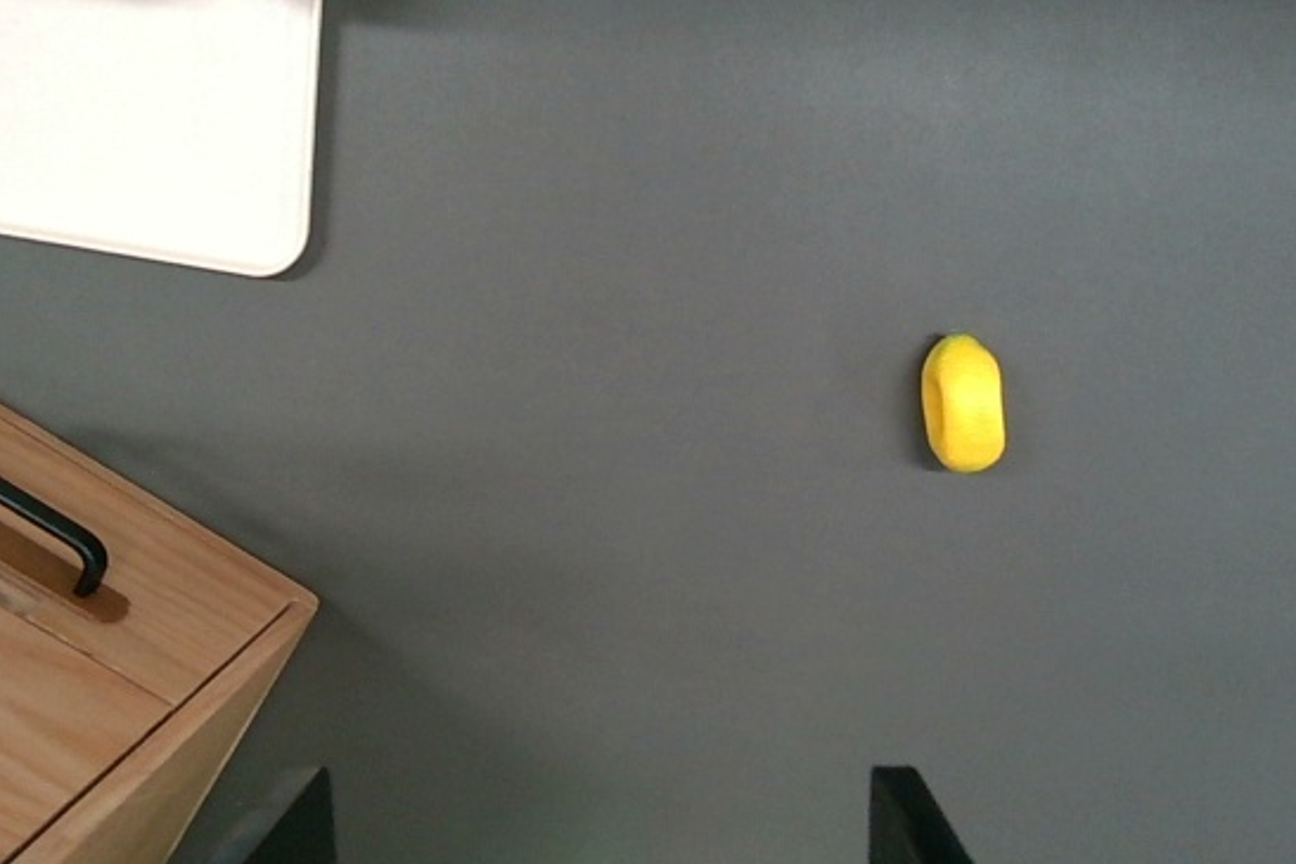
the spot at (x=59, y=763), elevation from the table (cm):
23.6
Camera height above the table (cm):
58.0
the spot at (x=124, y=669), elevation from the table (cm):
16.2
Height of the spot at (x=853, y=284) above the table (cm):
0.0
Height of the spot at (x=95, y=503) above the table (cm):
4.4
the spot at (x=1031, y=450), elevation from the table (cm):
0.0
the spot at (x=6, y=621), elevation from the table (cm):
17.3
